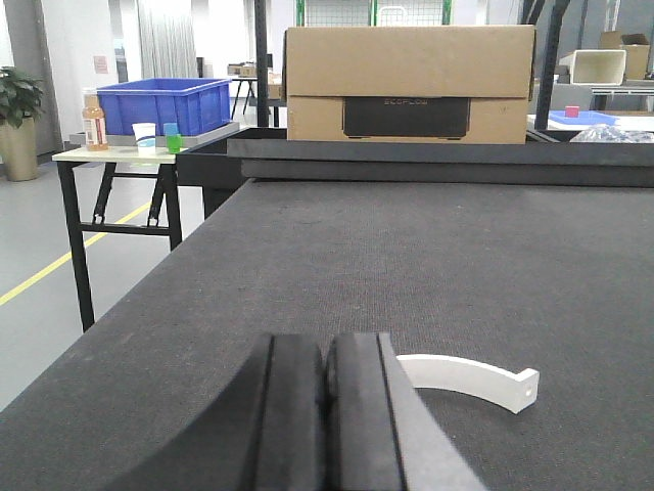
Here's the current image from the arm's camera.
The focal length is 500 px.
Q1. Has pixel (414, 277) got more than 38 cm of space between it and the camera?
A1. yes

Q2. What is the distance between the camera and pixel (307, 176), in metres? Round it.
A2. 1.03 m

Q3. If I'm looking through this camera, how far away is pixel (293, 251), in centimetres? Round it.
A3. 65 cm

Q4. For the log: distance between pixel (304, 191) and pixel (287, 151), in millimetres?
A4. 110 mm

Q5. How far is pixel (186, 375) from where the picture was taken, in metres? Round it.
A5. 0.39 m

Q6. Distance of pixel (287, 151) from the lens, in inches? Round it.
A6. 40 in

